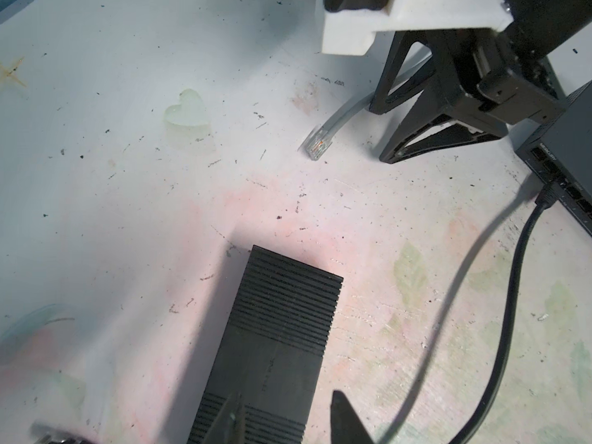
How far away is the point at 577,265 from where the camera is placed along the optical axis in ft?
0.86

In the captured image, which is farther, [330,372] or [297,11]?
[297,11]

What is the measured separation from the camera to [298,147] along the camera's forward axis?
0.24 meters

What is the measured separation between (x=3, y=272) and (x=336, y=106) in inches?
10.96

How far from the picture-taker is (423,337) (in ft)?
0.72

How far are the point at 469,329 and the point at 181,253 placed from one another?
23.6 cm

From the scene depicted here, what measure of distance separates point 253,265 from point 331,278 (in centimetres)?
5.3

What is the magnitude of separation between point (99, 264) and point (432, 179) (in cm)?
27.6

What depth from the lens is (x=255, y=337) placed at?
17.2 centimetres

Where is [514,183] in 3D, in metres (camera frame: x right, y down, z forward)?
(0.204, -0.032, 0.272)

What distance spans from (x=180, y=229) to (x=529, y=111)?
225 mm

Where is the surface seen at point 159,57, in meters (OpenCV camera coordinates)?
(-0.117, -0.129, 0.240)

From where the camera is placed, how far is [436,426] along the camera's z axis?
0.666 feet

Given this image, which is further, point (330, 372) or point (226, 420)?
point (330, 372)

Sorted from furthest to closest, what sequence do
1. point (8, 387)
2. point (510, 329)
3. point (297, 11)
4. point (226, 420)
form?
point (297, 11), point (510, 329), point (8, 387), point (226, 420)

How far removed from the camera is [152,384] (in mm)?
177

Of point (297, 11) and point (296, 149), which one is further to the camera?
point (297, 11)

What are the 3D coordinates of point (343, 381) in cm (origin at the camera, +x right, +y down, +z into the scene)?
(3.4, 11.0, 19.9)

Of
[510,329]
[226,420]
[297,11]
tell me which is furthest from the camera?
[297,11]

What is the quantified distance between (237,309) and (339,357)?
0.09 m

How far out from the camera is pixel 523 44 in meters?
0.14

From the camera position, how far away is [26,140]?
0.20 meters

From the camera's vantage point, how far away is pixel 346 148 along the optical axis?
249 millimetres
